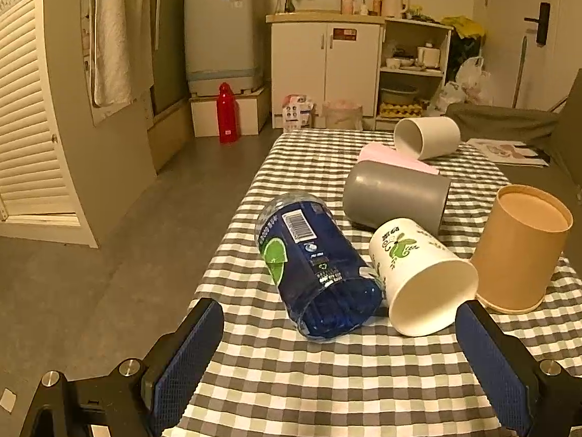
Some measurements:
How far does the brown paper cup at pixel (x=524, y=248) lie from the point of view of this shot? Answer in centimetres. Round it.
About 21 centimetres

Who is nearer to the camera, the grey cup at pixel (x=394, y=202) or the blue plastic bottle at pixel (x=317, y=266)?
The blue plastic bottle

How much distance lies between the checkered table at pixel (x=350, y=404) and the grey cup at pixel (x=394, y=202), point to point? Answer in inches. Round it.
About 7 inches

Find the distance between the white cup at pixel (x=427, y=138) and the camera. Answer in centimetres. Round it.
About 47 centimetres

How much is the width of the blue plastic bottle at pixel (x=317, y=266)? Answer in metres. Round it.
About 0.06 metres

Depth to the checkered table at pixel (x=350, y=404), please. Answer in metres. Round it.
About 0.18 metres

